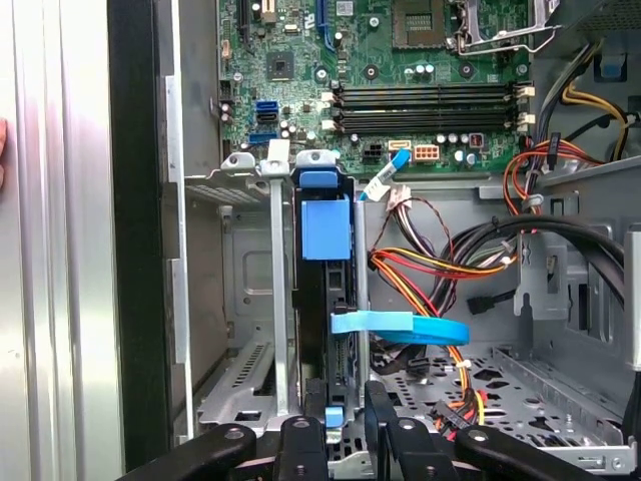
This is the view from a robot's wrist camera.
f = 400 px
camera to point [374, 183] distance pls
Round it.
27 cm
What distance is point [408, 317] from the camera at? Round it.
17 cm
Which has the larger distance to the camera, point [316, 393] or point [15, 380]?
point [15, 380]
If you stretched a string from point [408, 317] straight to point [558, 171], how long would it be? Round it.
19 cm
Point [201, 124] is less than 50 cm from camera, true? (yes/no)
yes
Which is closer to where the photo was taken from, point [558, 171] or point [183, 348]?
point [183, 348]
